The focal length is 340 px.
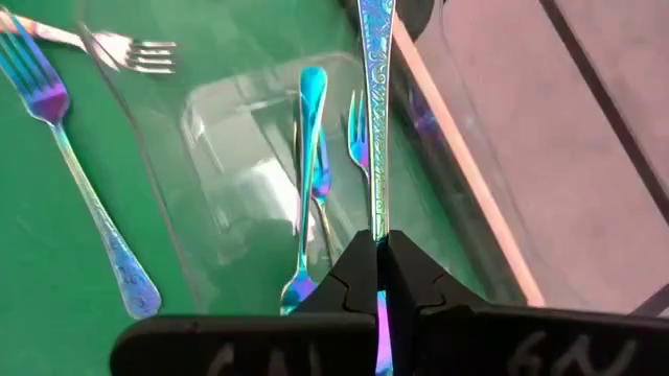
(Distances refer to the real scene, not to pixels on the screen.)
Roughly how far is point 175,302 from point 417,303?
0.21m

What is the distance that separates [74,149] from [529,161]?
36.3 cm

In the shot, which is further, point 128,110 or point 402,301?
point 128,110

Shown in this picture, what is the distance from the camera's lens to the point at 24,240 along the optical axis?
0.21 m

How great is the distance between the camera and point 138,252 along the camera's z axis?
22.8cm

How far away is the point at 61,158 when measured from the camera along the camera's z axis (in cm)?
22.7

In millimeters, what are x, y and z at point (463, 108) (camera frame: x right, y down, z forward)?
(114, -72, 301)

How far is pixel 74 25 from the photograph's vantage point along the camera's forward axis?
242 mm

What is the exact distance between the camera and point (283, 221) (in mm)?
251

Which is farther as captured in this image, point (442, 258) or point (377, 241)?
point (442, 258)

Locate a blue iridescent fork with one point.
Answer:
[377, 115]

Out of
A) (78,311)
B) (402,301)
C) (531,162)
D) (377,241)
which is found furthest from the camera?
(531,162)

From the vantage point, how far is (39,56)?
23.3 centimetres

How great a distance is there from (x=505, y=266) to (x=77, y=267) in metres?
0.30

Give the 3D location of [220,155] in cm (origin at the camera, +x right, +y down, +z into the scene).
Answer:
(-8.4, -2.5, 24.9)

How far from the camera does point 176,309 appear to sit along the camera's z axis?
22.7 cm

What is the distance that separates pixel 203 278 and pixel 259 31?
0.633 ft

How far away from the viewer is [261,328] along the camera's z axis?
35mm
